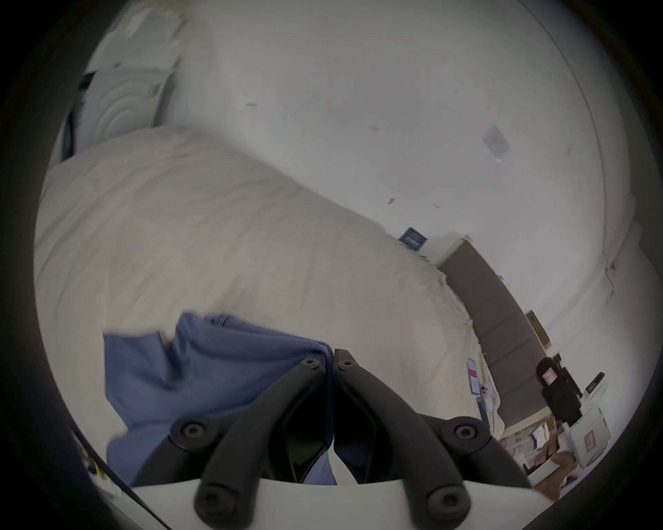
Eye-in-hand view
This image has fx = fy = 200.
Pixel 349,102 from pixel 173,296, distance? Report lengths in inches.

~42.3 inches

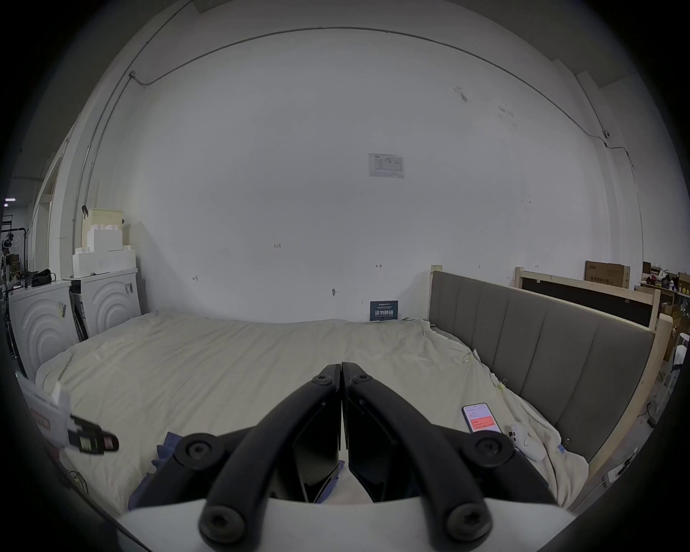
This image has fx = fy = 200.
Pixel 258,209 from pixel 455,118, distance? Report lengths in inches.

~62.5 inches

